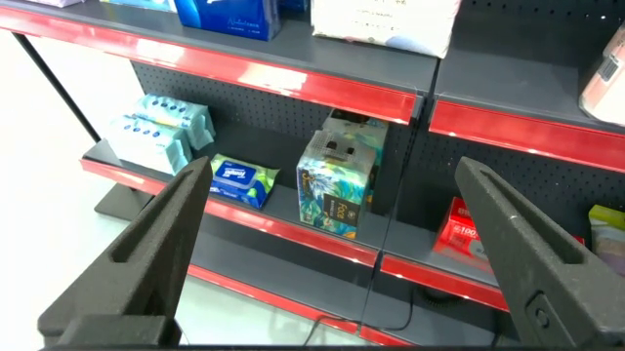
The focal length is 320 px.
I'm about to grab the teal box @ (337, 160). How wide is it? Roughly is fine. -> 5 inches
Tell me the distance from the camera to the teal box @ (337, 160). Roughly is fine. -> 24 inches
